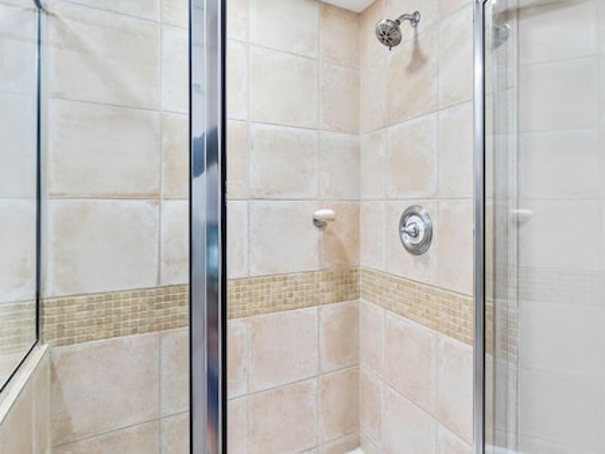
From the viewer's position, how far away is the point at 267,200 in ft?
4.41

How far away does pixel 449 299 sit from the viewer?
1.07m

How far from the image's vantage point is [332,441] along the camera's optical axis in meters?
1.52

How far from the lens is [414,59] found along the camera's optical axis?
3.83ft

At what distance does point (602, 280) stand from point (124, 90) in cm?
126

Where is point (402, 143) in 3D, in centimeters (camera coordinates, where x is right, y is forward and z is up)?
(40, 124, 33)

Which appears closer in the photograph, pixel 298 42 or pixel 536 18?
pixel 536 18

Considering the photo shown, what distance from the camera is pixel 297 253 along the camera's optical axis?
55.5 inches

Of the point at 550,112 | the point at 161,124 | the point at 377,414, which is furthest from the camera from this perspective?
the point at 377,414

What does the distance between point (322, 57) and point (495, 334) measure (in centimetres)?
123

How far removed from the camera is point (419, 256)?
46.8 inches

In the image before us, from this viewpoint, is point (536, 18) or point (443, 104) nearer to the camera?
point (536, 18)

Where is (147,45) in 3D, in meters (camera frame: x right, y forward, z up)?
(-0.43, 1.01, 0.53)

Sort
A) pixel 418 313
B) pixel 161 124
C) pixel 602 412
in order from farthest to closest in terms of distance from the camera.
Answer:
pixel 418 313
pixel 161 124
pixel 602 412

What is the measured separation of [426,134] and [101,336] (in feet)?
3.99

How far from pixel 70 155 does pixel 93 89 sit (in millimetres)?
200

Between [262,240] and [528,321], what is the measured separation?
94 cm

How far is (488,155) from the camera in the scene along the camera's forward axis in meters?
0.86

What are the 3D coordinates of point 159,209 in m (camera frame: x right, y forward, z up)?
(-0.39, 1.03, 0.06)

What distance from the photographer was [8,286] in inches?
36.0

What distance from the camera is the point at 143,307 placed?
112 centimetres

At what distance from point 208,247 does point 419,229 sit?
80 cm

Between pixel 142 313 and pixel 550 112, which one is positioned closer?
pixel 550 112
